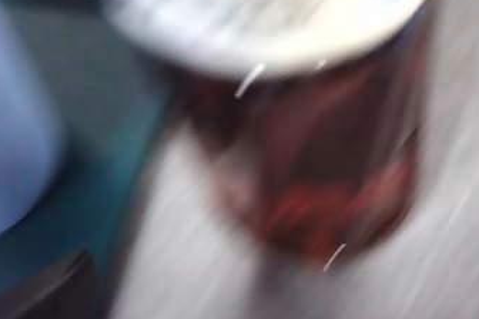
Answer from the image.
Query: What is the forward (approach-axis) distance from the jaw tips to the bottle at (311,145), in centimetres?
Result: 1.1 cm.
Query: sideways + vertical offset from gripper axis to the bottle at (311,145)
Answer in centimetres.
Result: Right by 0.1 cm; up by 2.1 cm.
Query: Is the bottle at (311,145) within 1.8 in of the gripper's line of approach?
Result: Yes.
